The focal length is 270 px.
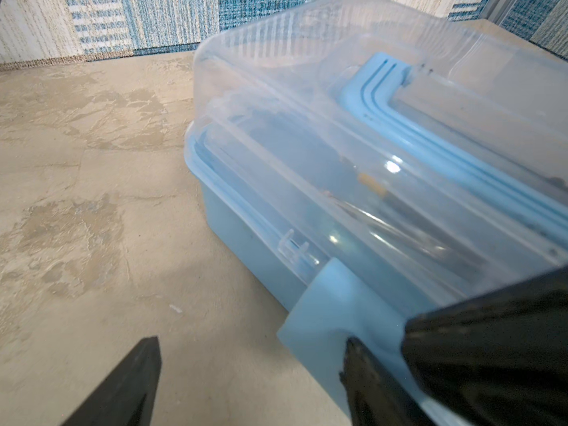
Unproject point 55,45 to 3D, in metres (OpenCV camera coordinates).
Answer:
(-0.305, -0.209, 0.313)

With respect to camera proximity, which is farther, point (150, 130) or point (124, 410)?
point (150, 130)

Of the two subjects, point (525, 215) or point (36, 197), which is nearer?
point (525, 215)

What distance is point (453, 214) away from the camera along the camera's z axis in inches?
3.36

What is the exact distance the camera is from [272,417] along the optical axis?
15.2 cm

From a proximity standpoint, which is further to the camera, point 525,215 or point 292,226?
point 292,226

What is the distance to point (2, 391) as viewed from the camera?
0.133 m

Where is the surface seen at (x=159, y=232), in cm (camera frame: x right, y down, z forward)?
(-9.7, 1.4, 19.9)

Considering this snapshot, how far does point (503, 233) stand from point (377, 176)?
0.035 meters

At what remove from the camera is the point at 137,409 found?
0.078 m

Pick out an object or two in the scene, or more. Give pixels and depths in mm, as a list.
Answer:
- small blue latch [334, 308]: 103 mm
- blue handle [421, 134]: 101 mm

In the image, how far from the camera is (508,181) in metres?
0.094

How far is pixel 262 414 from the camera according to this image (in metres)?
0.152

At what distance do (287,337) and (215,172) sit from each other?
0.085 meters

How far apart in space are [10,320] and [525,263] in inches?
9.76

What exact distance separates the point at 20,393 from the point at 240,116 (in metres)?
0.183

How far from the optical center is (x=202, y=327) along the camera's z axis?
0.169m

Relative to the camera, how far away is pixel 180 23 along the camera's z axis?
0.365 metres
